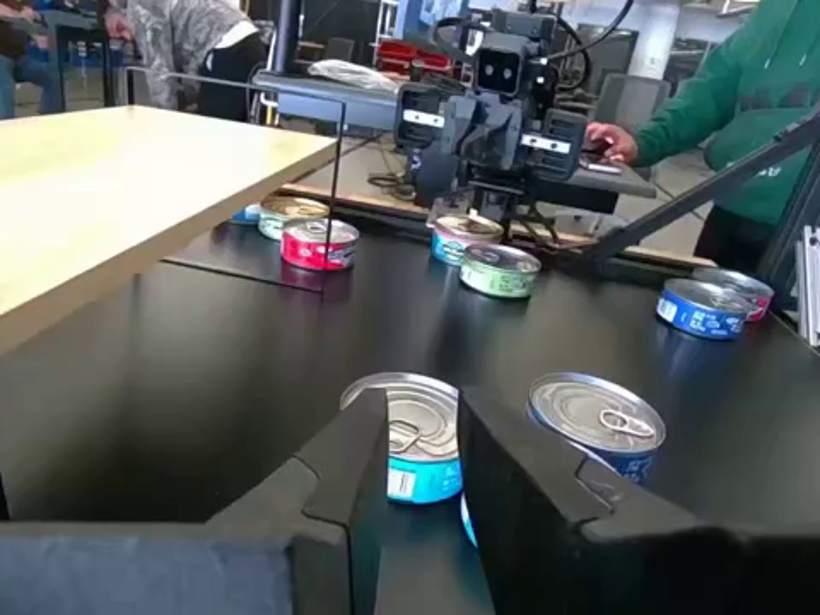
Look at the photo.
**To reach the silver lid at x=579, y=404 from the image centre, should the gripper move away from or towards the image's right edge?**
Towards.

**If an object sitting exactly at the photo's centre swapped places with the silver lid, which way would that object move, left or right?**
Right.

